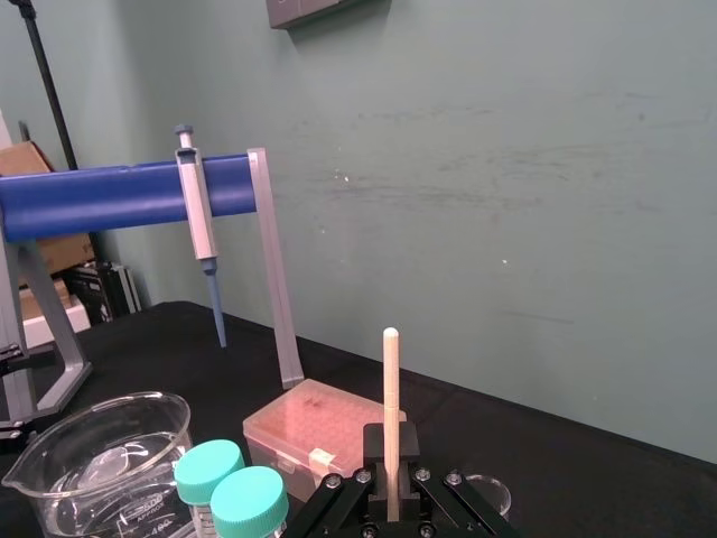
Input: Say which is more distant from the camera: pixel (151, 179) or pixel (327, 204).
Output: pixel (327, 204)
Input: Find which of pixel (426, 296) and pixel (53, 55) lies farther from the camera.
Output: pixel (53, 55)
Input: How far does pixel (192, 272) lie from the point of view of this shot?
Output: 1.39 m
